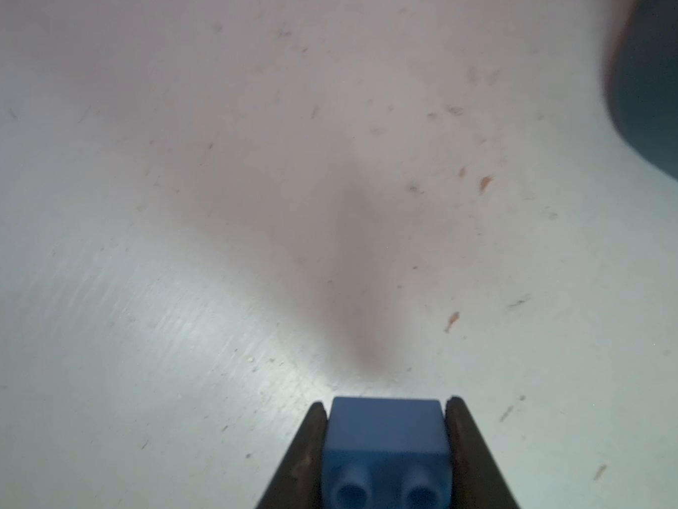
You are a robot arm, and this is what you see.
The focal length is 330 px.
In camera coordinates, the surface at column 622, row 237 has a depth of 16cm.
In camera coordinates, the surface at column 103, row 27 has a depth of 14cm.
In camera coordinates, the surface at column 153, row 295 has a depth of 15cm.
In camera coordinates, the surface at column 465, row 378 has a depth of 16cm.
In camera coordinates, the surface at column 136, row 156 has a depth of 14cm.
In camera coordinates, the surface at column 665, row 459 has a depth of 18cm.
